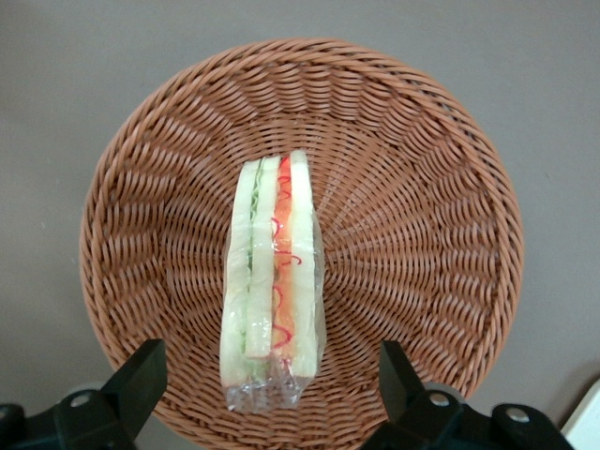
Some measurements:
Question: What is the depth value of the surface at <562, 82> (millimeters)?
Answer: Close to 271 mm.

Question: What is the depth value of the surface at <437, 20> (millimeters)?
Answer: Close to 266 mm.

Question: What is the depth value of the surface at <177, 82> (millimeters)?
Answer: Close to 222 mm.

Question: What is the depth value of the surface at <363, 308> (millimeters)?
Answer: Close to 283 mm.

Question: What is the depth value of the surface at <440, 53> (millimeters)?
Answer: Close to 269 mm.

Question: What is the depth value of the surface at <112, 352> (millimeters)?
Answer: Close to 248 mm.

